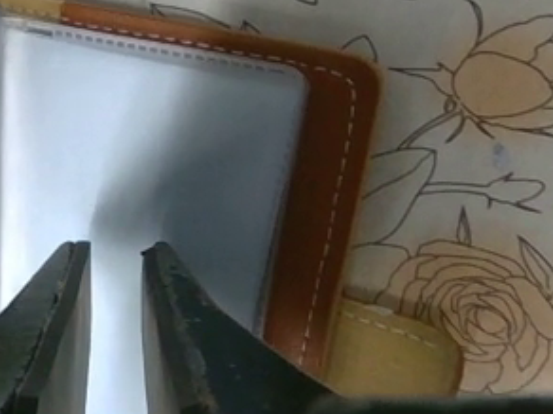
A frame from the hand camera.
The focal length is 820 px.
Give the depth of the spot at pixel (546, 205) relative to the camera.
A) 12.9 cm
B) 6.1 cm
A
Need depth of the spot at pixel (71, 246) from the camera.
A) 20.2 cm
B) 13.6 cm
B
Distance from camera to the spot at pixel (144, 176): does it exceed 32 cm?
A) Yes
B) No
B
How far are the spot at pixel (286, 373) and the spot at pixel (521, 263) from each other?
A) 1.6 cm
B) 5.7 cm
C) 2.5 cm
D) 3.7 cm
B
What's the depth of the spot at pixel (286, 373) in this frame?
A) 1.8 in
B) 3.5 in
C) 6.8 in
B
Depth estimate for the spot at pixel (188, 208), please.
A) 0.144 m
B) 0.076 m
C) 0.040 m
A
